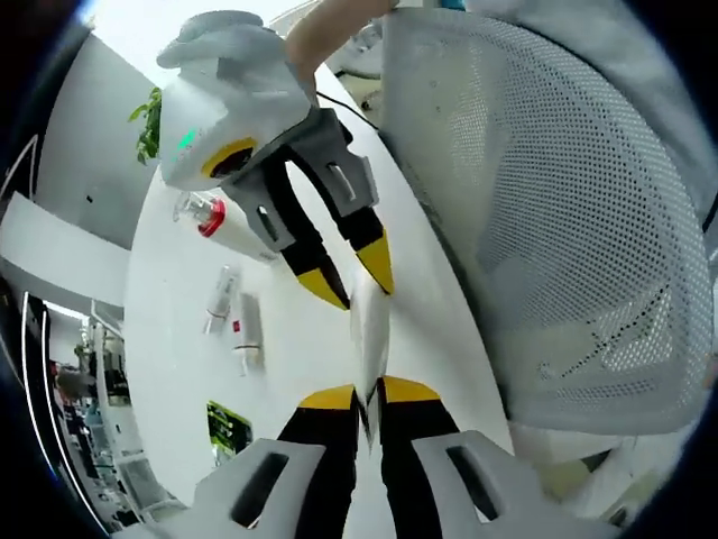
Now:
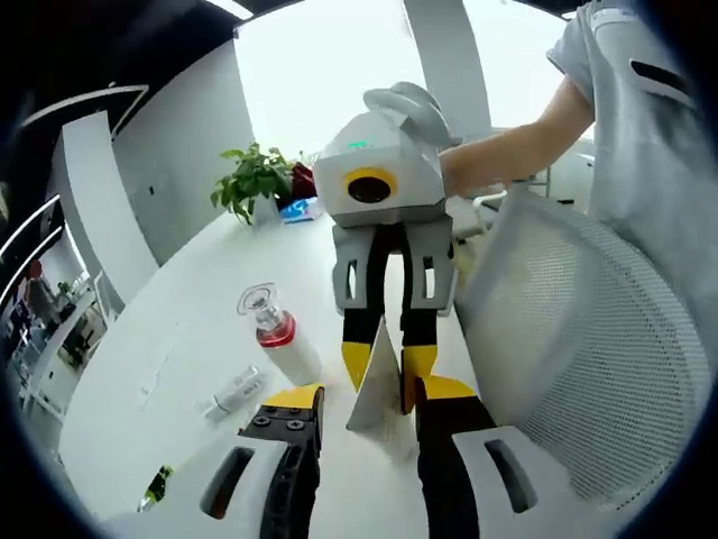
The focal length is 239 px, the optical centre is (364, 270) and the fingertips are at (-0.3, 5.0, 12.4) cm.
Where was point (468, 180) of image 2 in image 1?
[331, 41]
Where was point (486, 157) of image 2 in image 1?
[334, 16]
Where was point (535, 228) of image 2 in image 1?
[427, 44]
